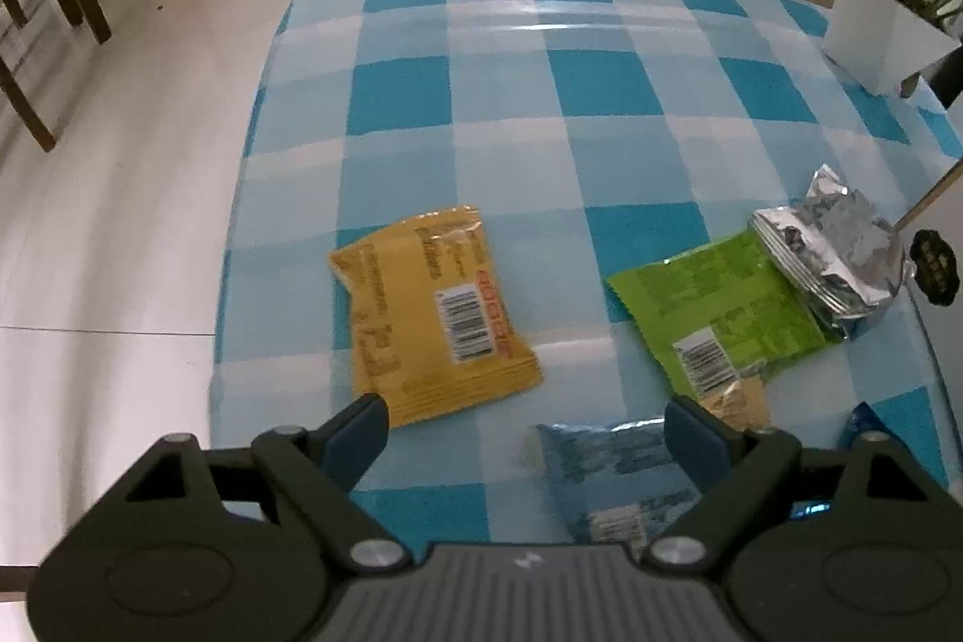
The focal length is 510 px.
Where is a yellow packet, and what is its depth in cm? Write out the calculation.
Position in the image: (436, 345)
Opposite edges: (351, 340), (499, 293)
Span in pixels = √((499 − 351)² + (340 − 293)²) = 155 px
True span ≈ 5.7 cm
Distance = focal length × true span ÷ span in pixels = 510 × 5.7 ÷ 155 = 18.8 cm
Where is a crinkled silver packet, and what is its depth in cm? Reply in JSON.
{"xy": [833, 245], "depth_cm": 18.4}
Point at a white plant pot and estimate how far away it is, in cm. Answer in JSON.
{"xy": [878, 40], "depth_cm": 27.5}
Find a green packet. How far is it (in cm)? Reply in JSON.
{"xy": [714, 311], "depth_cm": 19.6}
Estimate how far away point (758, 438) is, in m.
0.093
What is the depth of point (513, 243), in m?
0.216
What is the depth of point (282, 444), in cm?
8.5
